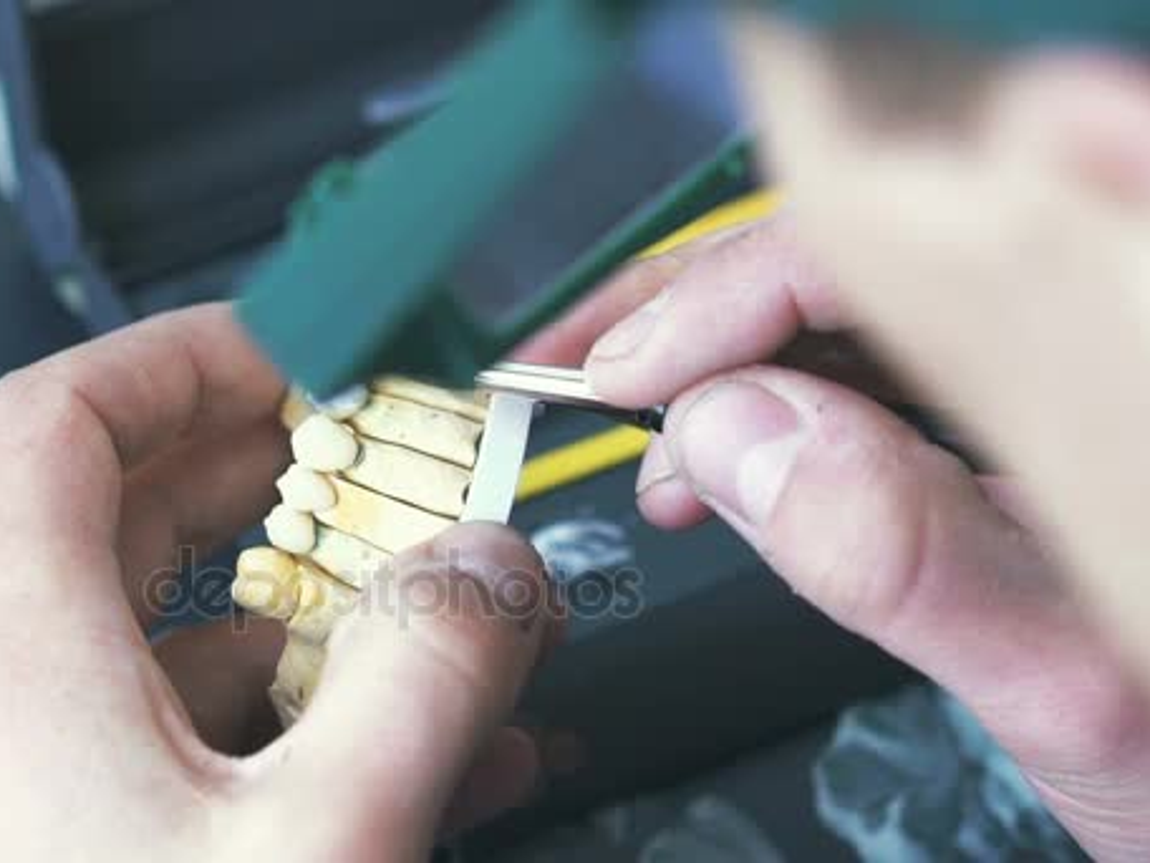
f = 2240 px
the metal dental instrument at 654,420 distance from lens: 10.3 in
